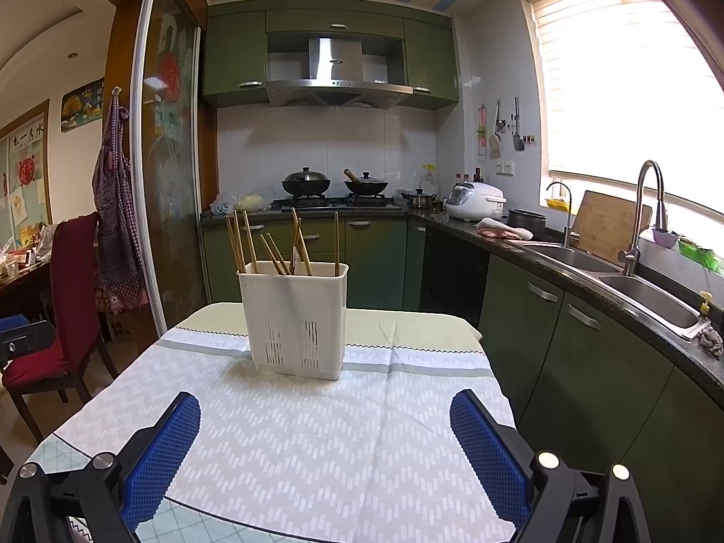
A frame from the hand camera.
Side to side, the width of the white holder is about 5.4 in.
